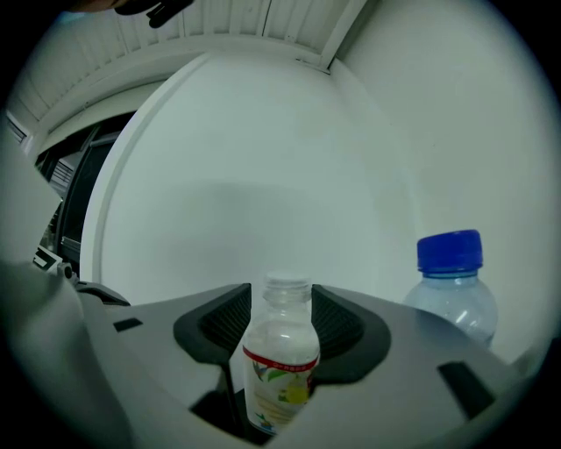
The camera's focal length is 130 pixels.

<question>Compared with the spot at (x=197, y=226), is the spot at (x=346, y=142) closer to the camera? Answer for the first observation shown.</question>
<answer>No</answer>
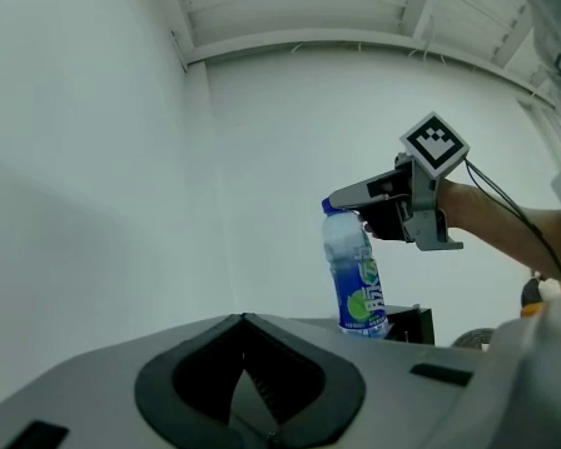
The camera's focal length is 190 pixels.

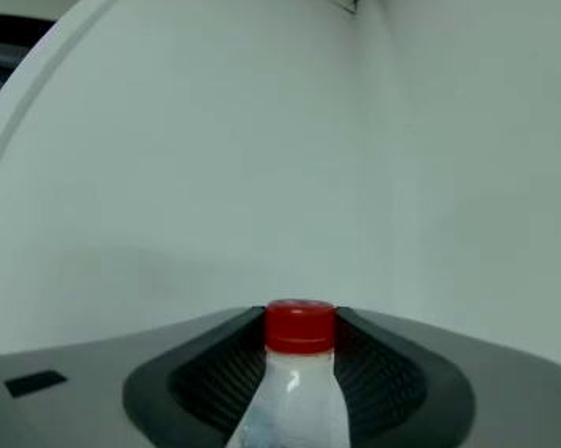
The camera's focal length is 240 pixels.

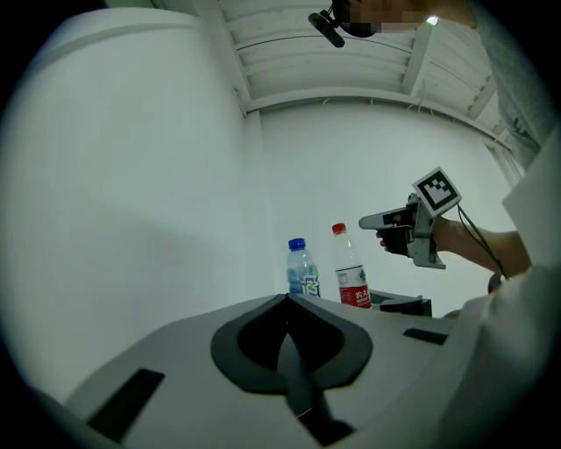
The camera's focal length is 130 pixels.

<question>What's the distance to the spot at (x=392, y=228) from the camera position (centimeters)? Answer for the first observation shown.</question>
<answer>35cm</answer>
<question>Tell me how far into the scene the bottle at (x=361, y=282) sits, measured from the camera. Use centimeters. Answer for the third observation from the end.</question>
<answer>26cm</answer>
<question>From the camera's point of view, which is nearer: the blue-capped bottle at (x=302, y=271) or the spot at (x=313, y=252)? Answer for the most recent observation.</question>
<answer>The blue-capped bottle at (x=302, y=271)</answer>
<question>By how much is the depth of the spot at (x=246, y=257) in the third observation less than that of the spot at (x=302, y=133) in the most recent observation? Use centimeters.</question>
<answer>46cm</answer>
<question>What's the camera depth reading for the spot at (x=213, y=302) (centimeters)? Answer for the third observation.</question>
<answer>48cm</answer>
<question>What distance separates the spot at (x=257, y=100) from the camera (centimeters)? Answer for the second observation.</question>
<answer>101cm</answer>
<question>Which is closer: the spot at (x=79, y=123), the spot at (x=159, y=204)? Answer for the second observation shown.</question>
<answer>The spot at (x=79, y=123)</answer>
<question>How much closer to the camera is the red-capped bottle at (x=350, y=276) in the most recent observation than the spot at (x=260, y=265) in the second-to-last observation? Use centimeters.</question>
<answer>29cm</answer>
